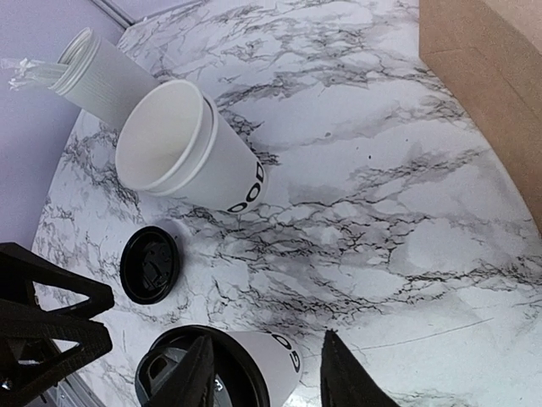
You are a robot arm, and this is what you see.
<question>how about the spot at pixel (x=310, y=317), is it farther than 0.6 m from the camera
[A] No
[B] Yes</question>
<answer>[A] No</answer>
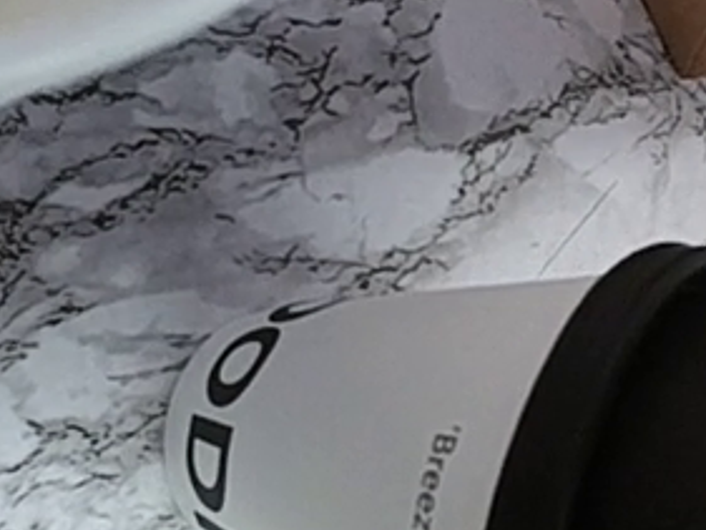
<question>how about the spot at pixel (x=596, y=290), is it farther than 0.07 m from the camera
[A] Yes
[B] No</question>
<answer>[A] Yes</answer>
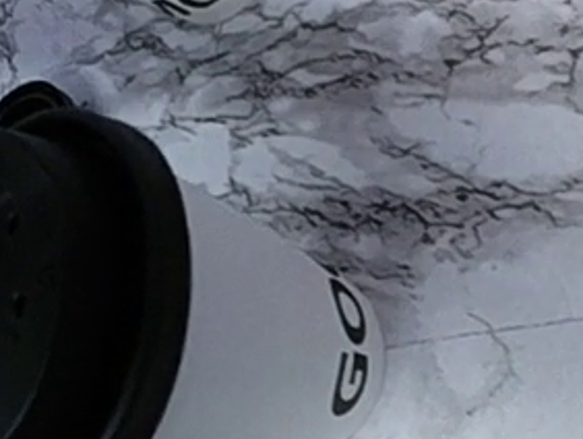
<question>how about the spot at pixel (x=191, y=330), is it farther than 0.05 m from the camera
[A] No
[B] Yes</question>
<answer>[B] Yes</answer>
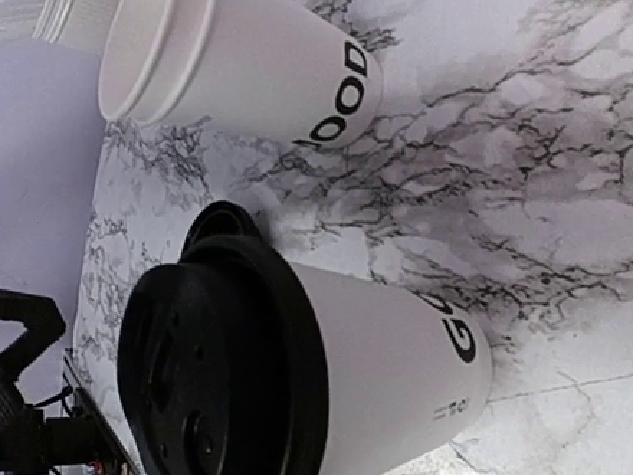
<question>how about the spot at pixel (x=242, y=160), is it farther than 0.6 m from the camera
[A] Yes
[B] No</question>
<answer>[B] No</answer>
